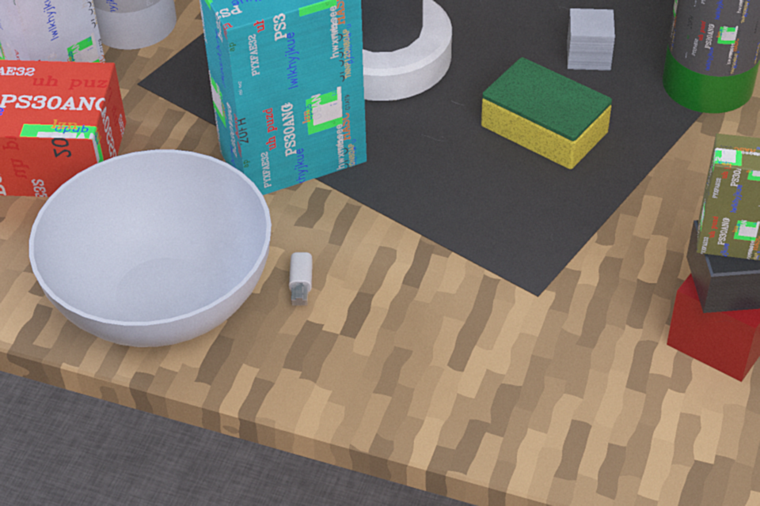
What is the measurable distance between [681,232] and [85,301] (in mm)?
451

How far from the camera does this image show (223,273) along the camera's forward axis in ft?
3.603

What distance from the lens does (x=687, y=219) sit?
1.137 metres

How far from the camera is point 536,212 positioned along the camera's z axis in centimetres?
114.4

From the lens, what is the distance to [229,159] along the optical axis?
1.171 m

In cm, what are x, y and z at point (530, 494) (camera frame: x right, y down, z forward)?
(9.9, 15.9, 97.1)

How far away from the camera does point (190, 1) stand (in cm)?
133.2

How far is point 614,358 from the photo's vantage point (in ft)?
3.434

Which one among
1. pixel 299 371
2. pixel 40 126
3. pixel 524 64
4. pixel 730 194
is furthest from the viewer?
pixel 524 64

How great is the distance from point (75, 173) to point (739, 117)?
0.538 m

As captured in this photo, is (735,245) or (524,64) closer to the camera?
(735,245)

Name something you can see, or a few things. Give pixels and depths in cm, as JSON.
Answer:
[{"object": "plug", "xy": [300, 277], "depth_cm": 108.5}, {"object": "sponge", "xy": [545, 112], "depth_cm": 116.6}]

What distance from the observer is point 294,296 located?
42.44 inches

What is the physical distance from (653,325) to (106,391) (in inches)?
15.60

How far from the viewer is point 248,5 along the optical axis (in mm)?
1050

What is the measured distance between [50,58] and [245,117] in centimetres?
21.9

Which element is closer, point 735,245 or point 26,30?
point 735,245

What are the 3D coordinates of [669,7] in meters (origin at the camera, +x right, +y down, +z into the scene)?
(0.257, -0.219, 1.312)
